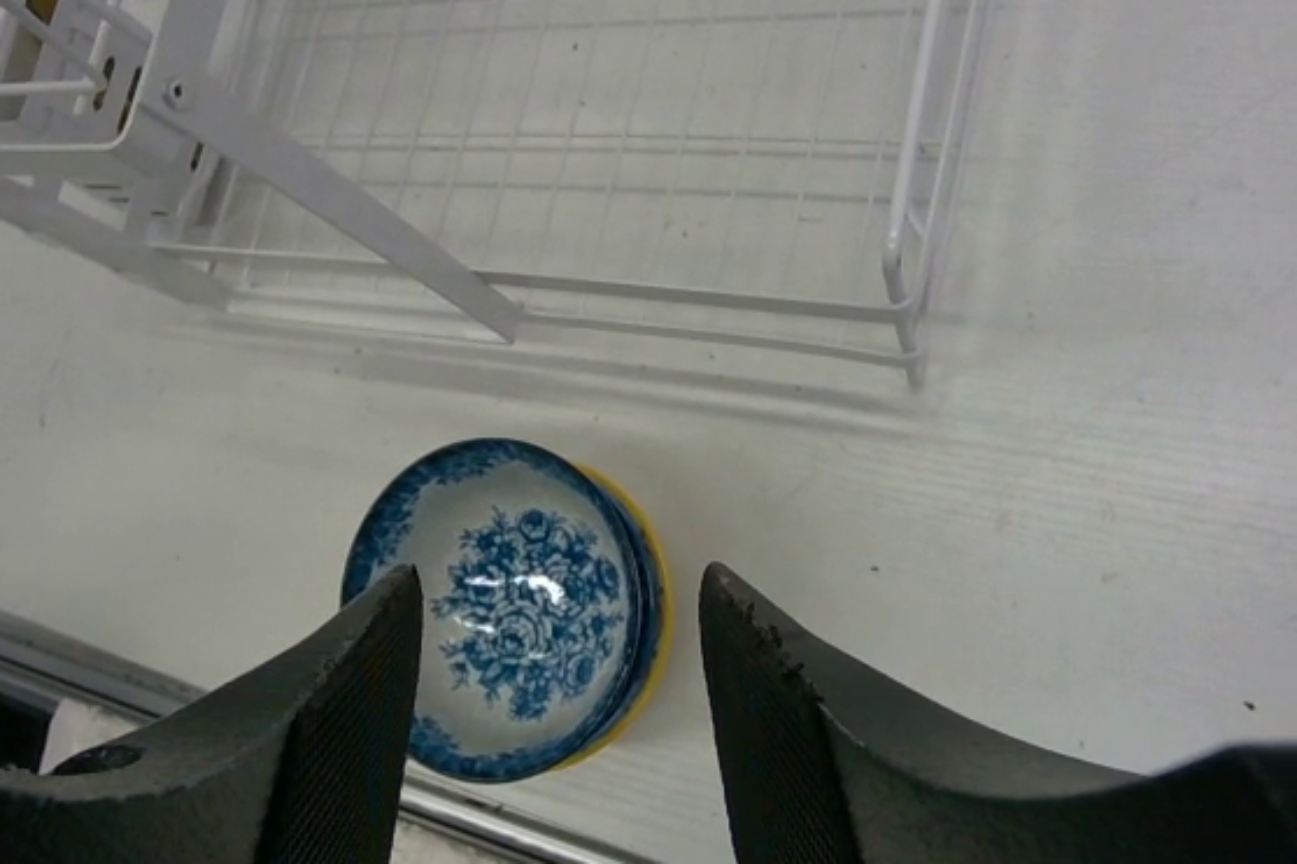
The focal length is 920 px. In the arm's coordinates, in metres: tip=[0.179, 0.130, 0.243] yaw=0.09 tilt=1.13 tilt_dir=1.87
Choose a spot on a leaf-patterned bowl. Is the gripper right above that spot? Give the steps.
Leaf-patterned bowl: at (534, 562)
Going straight down, the gripper lands at: (807, 614)
Gap right in the image ≈ -0.098 m
Gap up in the image ≈ 0.020 m
Image right, in the arm's axes = (cos(yaw), sin(yaw)) = (cos(0.09), sin(0.09)) = (0.996, 0.090)
Image up, in the arm's axes = (-sin(yaw), cos(yaw)) = (-0.090, 0.996)
Move = gap right * image right + gap up * image up = -0.098 * (0.996, 0.090) + 0.020 * (-0.090, 0.996) = (-0.099, 0.011) m
Goal = tip + move = (0.179, 0.130) + (-0.099, 0.011) = (0.080, 0.141) m
Length of the move = sqrt((-0.099)^2 + 0.011^2) = 0.100 m
Lined up (within 0.02 m)? 0.100 >= 0.02, so no
